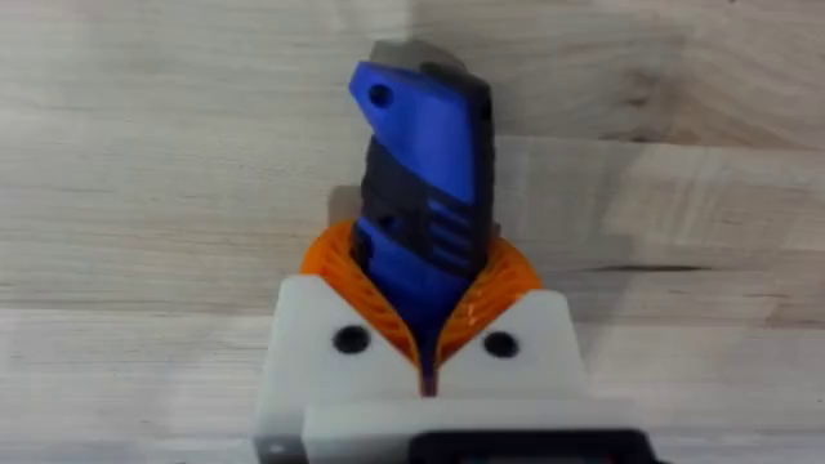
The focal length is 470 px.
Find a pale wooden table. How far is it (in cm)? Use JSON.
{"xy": [154, 154], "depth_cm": 18.3}
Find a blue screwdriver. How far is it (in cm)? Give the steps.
Position in the image: (423, 193)
Endpoints: (354, 229), (490, 226)
Apparent span = √((490 - 354)² + (229 - 226)²) = 136 px
Real span ≈ 5.0 cm
Depth = focal length × real span / apparent span = 470 × 5.0 / 136 = 17.3 cm
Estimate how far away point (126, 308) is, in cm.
21.3
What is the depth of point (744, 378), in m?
0.26
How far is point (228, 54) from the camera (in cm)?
17.0
